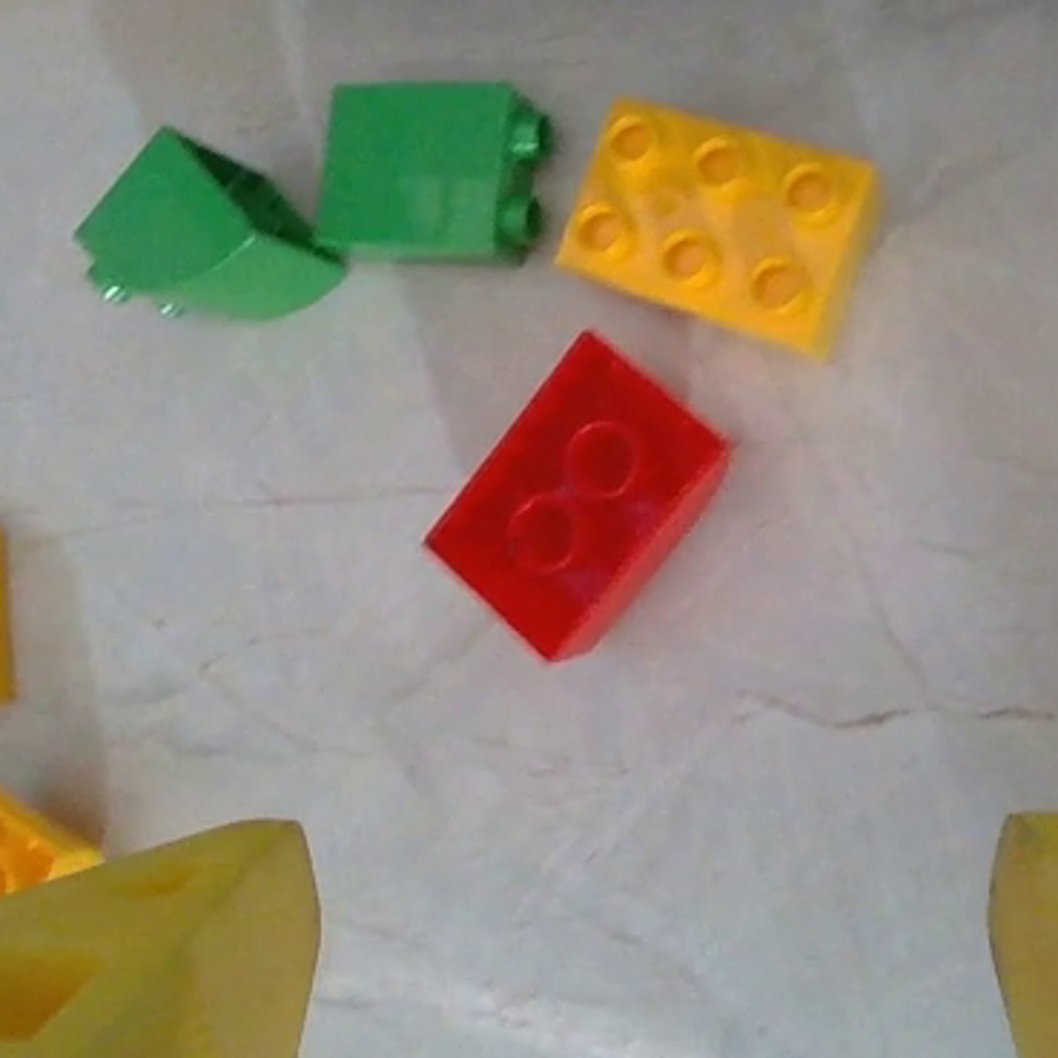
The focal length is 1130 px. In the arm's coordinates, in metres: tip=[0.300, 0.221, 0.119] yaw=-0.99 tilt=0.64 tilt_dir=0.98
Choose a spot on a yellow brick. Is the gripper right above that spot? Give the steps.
Yellow brick: at (732, 225)
Going straight down, the gripper lands at: (823, 727)
Gap right in the image ~ -0.009 m
Gap up in the image ~ 0.083 m
Image right, in the arm's axes = (cos(yaw), sin(yaw)) = (cos(-0.99), sin(-0.99)) = (0.549, -0.836)
Image up, in the arm's axes = (-sin(yaw), cos(yaw)) = (0.836, 0.549)
Move = gap right * image right + gap up * image up = -0.009 * (0.549, -0.836) + 0.083 * (0.836, 0.549) = (0.064, 0.053) m
Goal = tip + move = (0.300, 0.221) + (0.064, 0.053) = (0.364, 0.274) m
Distance to move = sqrt(0.064**2 + 0.053**2) = 0.083 m
Lined up (within 0.02 m)? 0.083 >= 0.02, so no
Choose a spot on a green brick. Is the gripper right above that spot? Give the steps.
Green brick: at (431, 161)
Going straight down, the gripper lands at: (823, 727)
Gap right in the image ~ -0.066 m
Gap up in the image ~ 0.103 m
Image right, in the arm's axes = (cos(yaw), sin(yaw)) = (cos(-0.99), sin(-0.99)) = (0.549, -0.836)
Image up, in the arm's axes = (-sin(yaw), cos(yaw)) = (0.836, 0.549)
Move = gap right * image right + gap up * image up = -0.066 * (0.549, -0.836) + 0.103 * (0.836, 0.549) = (0.050, 0.112) m
Goal = tip + move = (0.300, 0.221) + (0.050, 0.112) = (0.350, 0.333) m
Distance to move = sqrt(0.050**2 + 0.112**2) = 0.123 m
Lined up (within 0.02 m)? 0.123 >= 0.02, so no
